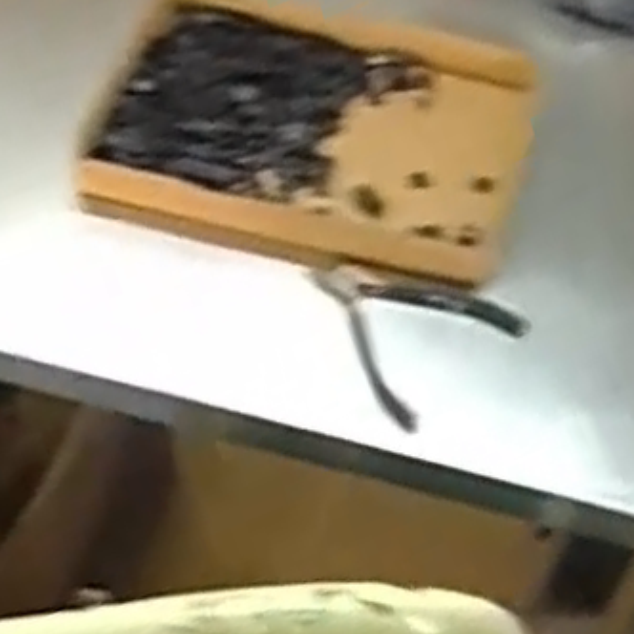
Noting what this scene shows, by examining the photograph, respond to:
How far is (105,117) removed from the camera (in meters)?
0.96

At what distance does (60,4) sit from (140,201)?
241 mm

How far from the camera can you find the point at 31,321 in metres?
0.92

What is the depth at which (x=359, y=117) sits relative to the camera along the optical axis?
996 mm

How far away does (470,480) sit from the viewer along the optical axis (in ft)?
2.65

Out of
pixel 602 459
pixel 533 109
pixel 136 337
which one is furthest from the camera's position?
pixel 533 109

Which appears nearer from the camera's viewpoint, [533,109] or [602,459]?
[602,459]

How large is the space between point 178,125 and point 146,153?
3.4 cm

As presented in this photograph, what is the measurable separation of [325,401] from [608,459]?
0.19 meters

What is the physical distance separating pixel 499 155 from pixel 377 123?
0.10m

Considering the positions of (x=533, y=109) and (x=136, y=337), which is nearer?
(x=136, y=337)

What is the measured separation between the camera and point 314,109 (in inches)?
39.03

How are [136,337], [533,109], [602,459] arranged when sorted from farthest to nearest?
[533,109], [136,337], [602,459]

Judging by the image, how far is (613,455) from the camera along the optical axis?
0.82 meters

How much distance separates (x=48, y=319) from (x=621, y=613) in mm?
476

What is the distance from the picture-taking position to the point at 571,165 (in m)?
0.96

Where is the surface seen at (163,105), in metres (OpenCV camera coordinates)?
(-0.117, -0.157, 0.967)

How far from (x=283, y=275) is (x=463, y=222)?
0.14 m

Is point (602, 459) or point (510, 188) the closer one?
point (602, 459)

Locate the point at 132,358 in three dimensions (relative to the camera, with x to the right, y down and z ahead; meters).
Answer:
(-0.134, 0.030, 0.903)

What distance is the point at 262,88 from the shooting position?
0.99 m

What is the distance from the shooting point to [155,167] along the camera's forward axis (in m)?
0.93

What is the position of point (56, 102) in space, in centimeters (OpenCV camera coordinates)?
(-20.2, -16.4, 98.9)
